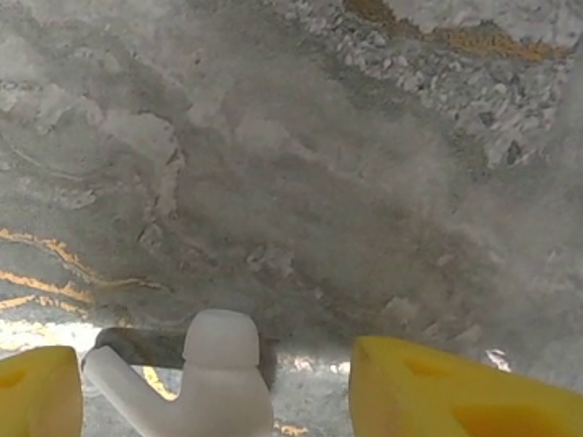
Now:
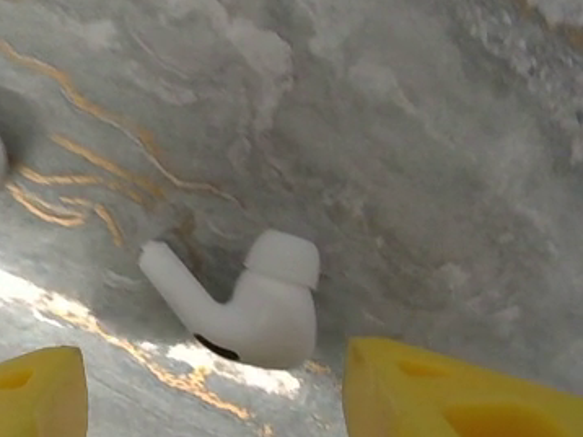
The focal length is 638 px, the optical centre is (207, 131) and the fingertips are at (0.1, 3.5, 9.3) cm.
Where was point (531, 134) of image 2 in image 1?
[440, 149]
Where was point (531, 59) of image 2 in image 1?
[417, 73]
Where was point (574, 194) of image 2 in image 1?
[502, 199]
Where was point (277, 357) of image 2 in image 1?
out of view
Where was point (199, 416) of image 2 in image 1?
out of view
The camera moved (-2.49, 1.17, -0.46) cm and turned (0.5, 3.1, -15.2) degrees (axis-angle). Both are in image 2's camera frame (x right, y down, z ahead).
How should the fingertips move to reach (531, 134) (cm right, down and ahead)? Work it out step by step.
In image 1: (440, 149)
Lens distortion: small
Without the rotation = (440, 149) rotated by (-0.5, -3.1, 15.2) degrees = (389, 209)
Disparity in x = 389 - 531 = -142 px
Pixels from centre = 389 - 207 = 182 px
Depth = (focal length × move right - pixels from centre × move ahead) / disparity = (638 × (-2.49) - 182 × (-0.46)) / (-142) = (-1588.62 - (-83.72)) / (-142) = -1504.9 / (-142) = 10.6 cm
Right of the camera = (x - centre x) × depth / focal length = (531 - 207) × 10.6 / 638 = 5.4 cm
Down from the camera = (y - centre y) × depth / focal length = (134 - 131) × 10.6 / 638 = 0.0 cm
Offset = (right, down, depth) - fingertips = (5.4, 0.0, 10.6) - (0.1, 3.5, 9.3) = (5.3, -3.5, 1.3) cm
Would the fingertips close on that exact spot? no
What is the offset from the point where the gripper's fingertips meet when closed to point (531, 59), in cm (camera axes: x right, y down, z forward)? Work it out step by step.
In image 1: (417, 73)
Lens distortion: small
Without the rotation = (417, 73) rotated by (-0.5, -3.1, 15.2) degrees = (387, 131)
Disparity in x = 387 - 531 = -144 px
Pixels from centre = 387 - 207 = 180 px
Depth = (focal length × move right - pixels from centre × move ahead) / disparity = (638 × (-2.49) - 180 × (-0.46)) / (-144) = (-1588.62 - (-82.8)) / (-144) = -1505.82 / (-144) = 10.5 cm
Right of the camera = (x - centre x) × depth / focal length = (531 - 207) × 10.5 / 638 = 5.3 cm
Down from the camera = (y - centre y) × depth / focal length = (59 - 131) × 10.5 / 638 = -1.2 cm
Offset = (right, down, depth) - fingertips = (5.3, -1.2, 10.5) - (0.1, 3.5, 9.3) = (5.2, -4.7, 1.2) cm
Would the fingertips close on that exact spot? no
